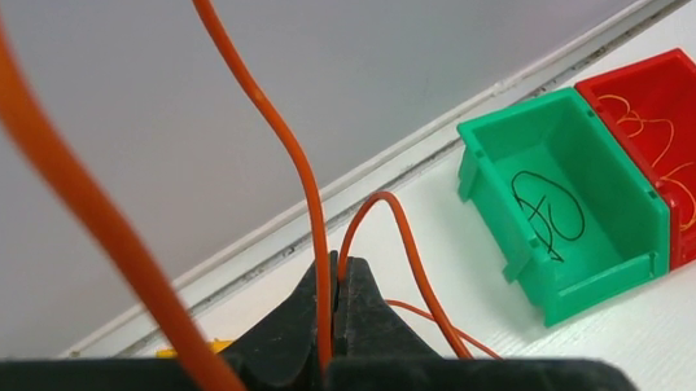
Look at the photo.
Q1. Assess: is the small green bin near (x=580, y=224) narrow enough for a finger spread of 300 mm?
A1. yep

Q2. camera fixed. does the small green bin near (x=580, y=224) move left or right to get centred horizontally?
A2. left

